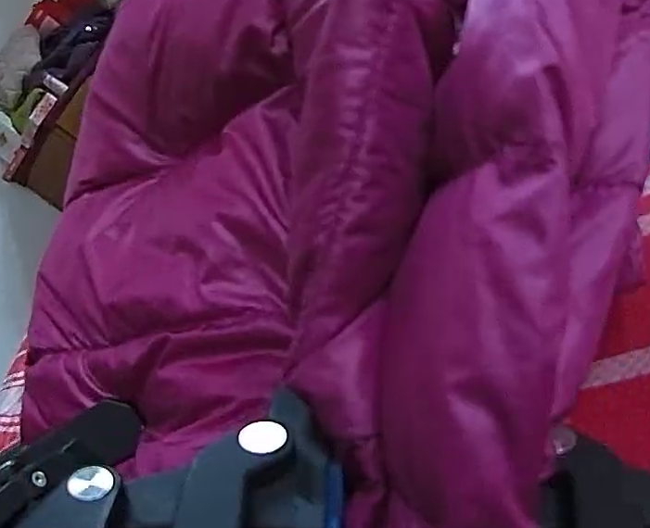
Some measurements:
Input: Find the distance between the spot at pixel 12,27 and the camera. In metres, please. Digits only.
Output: 2.329
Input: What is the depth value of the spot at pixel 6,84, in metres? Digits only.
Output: 2.114
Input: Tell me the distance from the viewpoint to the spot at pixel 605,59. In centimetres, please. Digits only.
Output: 8.8
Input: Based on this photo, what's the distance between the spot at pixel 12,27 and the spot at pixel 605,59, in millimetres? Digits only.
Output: 2970
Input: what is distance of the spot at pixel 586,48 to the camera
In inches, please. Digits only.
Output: 3.4
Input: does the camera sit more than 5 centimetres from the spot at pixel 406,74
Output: Yep
